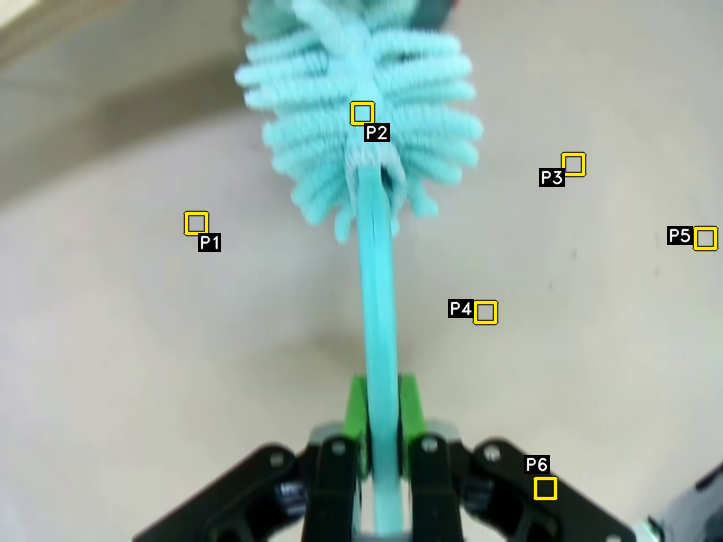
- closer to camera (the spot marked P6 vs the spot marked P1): the spot marked P6
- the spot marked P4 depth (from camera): 21.1 centimeters
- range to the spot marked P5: 19.4 centimeters
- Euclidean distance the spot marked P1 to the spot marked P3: 20.7 centimeters
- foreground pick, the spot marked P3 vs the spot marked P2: the spot marked P2
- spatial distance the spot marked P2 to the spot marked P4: 13.2 centimeters
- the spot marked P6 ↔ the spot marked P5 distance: 22.9 centimeters
